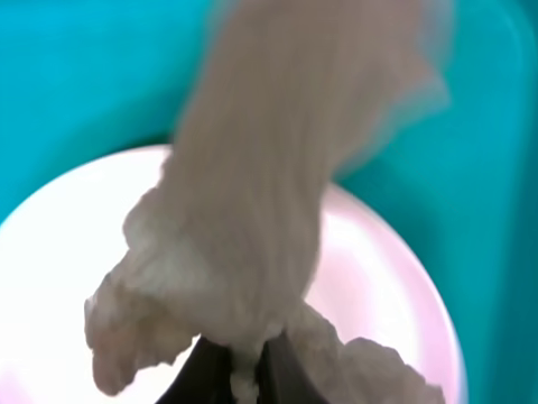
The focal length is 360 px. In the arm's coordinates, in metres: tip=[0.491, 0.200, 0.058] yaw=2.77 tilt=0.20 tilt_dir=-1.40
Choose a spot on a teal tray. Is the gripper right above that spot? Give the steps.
Teal tray: pixel (37, 83)
Going straight down, the gripper lands at: (256, 256)
Offset right in the picture ≈ -0.083 m
Offset up in the picture ≈ 0.065 m
Picture right, in the arm's axes = (cos(yaw), sin(yaw)) = (cos(2.77), sin(2.77)) = (-0.932, 0.363)
Picture up, in the arm's axes = (-sin(yaw), cos(yaw)) = (-0.363, -0.932)
Move = offset right · picture right + offset up · picture up = -0.083 · (-0.932, 0.363) + 0.065 · (-0.363, -0.932) = (0.054, -0.091) m
Target = tip + move = (0.491, 0.200) + (0.054, -0.091) = (0.545, 0.109) m
Length of the move = √(0.054² + (-0.091)²) = 0.106 m
Lined up (within 0.02 m)? 0.106 ≥ 0.02, so no
